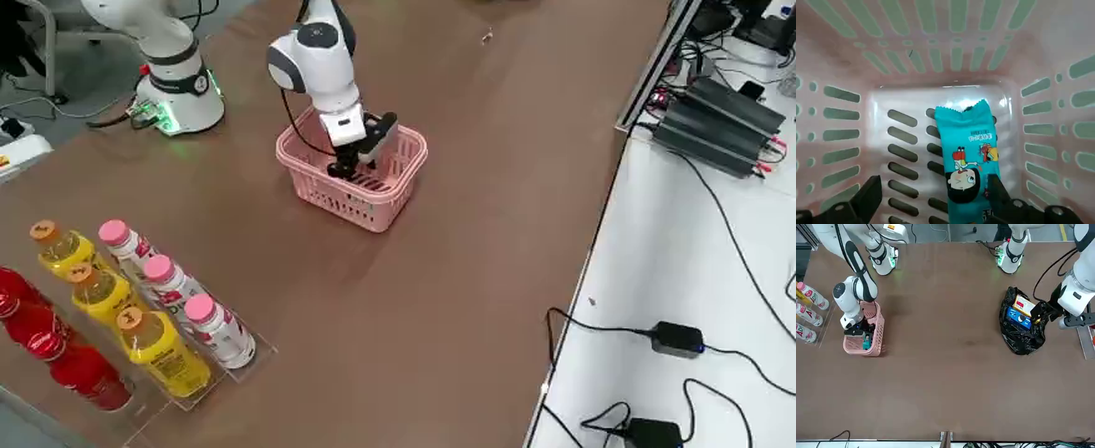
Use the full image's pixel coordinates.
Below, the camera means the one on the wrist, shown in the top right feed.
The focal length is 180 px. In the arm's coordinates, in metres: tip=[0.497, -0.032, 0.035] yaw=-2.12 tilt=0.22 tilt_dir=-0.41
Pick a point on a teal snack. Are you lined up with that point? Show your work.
Teal snack: at (968, 158)
Spot straight below the gripper: (939, 169)
Gap right in the image ≈ 0.026 m
Gap up in the image ≈ 0.016 m
Image right, in the arm's axes = (cos(yaw), sin(yaw)) = (cos(-2.12), sin(-2.12)) = (-0.522, -0.853)
Image up, in the arm's axes = (-sin(yaw), cos(yaw)) = (0.853, -0.522)
Move = gap right × image right + gap up × image up = 0.026 × (-0.522, -0.853) + 0.016 × (0.853, -0.522) = (0.000, -0.031) m
Goal = tip + move = (0.497, -0.032) + (0.000, -0.031) = (0.497, -0.063) m
Length of the move = √(0.000² + (-0.031)²) = 0.031 m
Lined up (within 0.02 m)? 0.031 ≥ 0.02, so no
